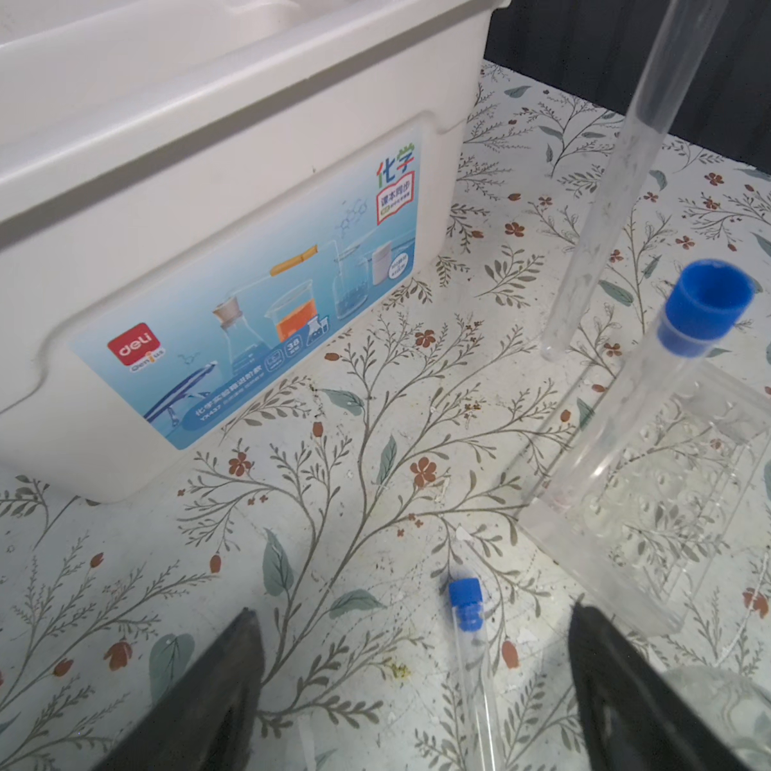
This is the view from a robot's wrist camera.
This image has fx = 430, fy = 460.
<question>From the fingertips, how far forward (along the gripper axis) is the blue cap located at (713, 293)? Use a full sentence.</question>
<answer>The forward offset of the blue cap located at (713, 293) from the gripper's fingertips along the tool axis is 0.038 m.</answer>
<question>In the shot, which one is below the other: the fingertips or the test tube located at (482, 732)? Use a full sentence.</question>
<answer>The test tube located at (482, 732) appears below the fingertips in the shot.</answer>
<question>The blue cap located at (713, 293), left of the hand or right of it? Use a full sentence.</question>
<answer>Horizontally, the blue cap located at (713, 293) is offset from the gripper to the right.</answer>
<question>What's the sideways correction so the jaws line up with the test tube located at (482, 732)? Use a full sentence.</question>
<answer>The left-right offset of the test tube located at (482, 732) with respect to the end effector is 0.030 m to the right.</answer>
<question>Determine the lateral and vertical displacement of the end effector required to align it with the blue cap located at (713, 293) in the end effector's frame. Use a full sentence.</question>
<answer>To center the blue cap located at (713, 293) on the tool axis, the gripper moves 0.071 m to the right and 0.060 m up.</answer>
